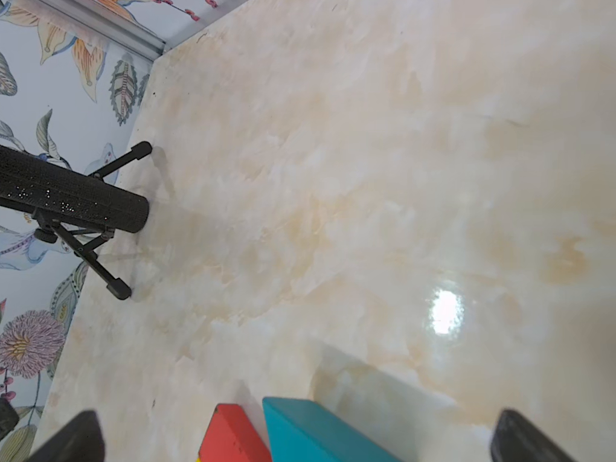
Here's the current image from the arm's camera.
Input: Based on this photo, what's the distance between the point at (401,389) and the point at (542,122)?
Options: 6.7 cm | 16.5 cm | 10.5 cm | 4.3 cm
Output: 10.5 cm
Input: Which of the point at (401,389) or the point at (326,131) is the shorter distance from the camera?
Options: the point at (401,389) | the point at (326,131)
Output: the point at (401,389)
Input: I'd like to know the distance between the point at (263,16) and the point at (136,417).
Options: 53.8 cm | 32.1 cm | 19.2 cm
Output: 32.1 cm
